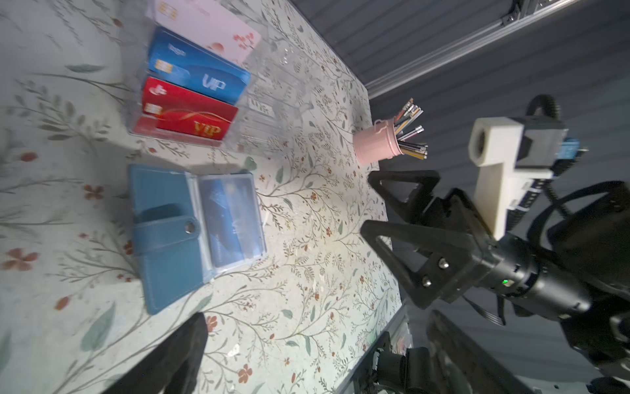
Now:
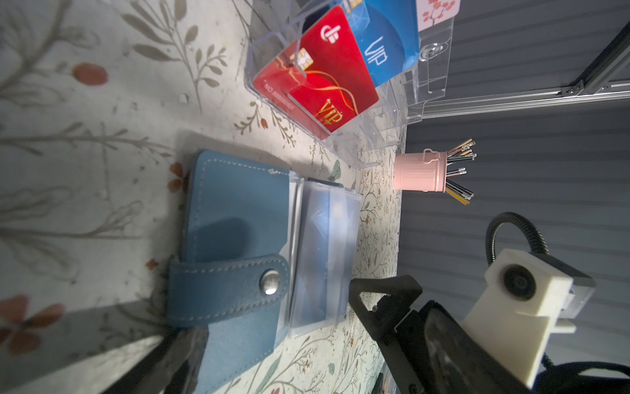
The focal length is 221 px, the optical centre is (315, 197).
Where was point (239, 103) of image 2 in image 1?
[127, 144]
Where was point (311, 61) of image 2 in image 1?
[160, 107]
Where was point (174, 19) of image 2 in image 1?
[67, 117]
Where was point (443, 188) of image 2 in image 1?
[399, 150]
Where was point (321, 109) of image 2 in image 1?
[196, 129]
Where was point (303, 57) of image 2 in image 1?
[152, 107]
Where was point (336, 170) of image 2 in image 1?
[250, 164]
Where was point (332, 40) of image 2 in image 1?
[163, 93]
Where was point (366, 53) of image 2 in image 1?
[206, 86]
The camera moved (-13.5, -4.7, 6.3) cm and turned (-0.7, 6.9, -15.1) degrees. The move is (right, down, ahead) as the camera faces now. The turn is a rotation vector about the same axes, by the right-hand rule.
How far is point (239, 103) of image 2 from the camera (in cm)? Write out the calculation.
In image 1: (127, 144)
Lens distortion: small, but non-square pixels can throw off triangulation
Depth ≈ 11.4 cm
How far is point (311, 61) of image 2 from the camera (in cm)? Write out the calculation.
In image 1: (160, 107)
Lens distortion: small, but non-square pixels can throw off triangulation
Depth ≈ 11.7 cm
